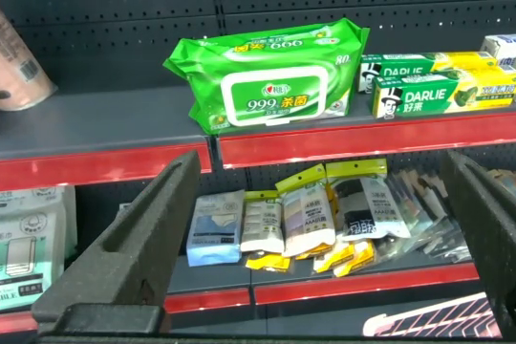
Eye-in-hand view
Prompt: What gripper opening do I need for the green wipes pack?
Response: The breadth of the green wipes pack is about 10.2 centimeters.

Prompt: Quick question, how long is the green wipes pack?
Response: The longest visible dimension of the green wipes pack is 17.6 centimeters.

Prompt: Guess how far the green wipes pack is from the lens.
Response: The green wipes pack has a depth from the camera of 32.1 centimeters.

